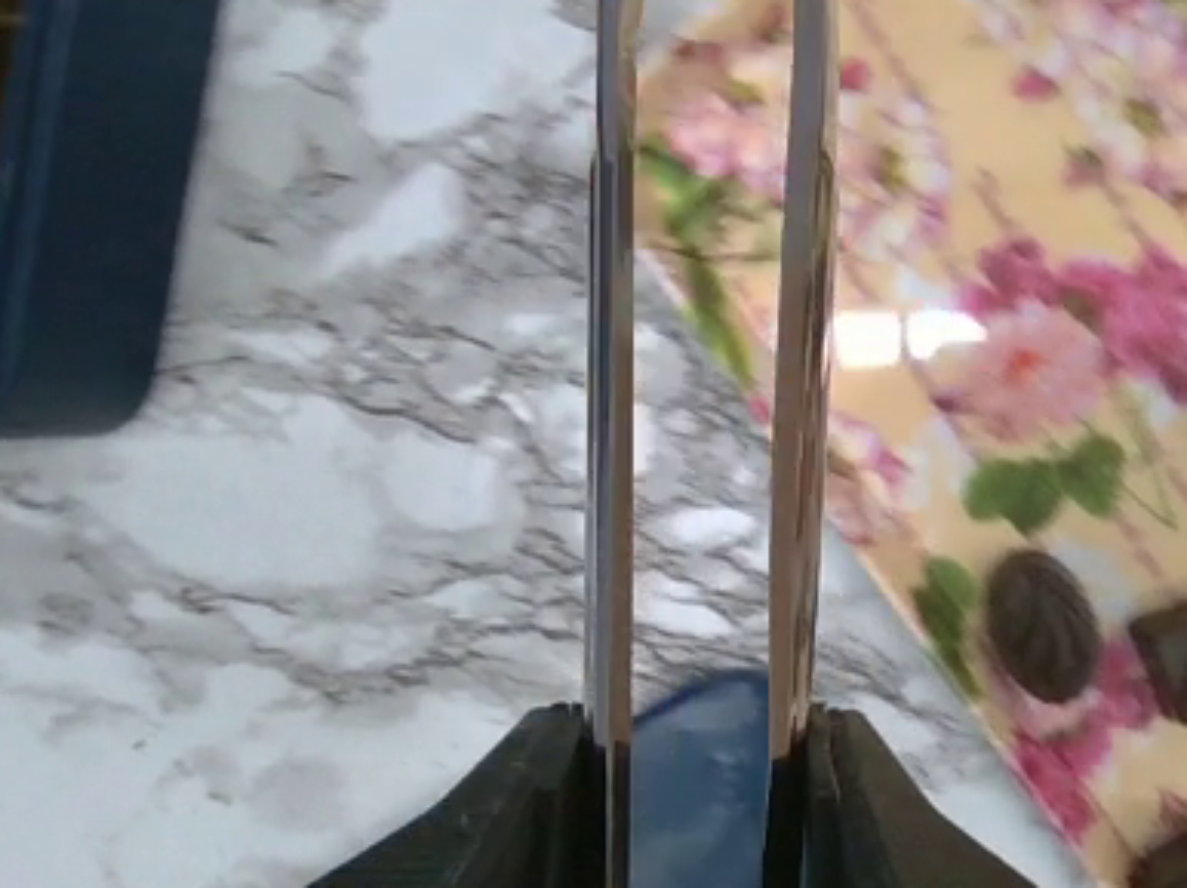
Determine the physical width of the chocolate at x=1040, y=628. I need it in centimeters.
2.4 centimeters
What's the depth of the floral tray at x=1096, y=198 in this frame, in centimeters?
26.7 centimeters
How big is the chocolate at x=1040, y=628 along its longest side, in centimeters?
3.5 centimeters
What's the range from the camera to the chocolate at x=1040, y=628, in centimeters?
26.9 centimeters
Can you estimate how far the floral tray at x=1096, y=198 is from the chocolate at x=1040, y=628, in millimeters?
96 millimeters
